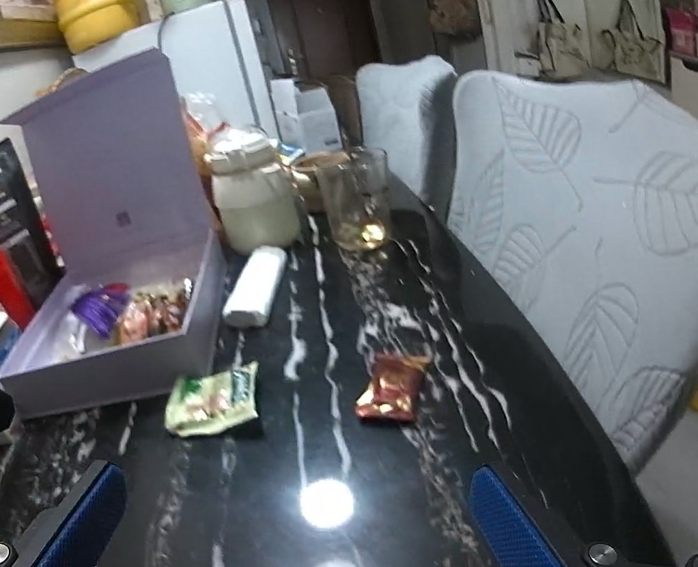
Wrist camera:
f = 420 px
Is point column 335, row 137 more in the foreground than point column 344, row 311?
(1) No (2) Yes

(1)

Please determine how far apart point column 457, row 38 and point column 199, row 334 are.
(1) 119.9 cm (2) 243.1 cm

(2)

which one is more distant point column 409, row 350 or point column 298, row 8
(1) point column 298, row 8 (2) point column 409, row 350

(1)

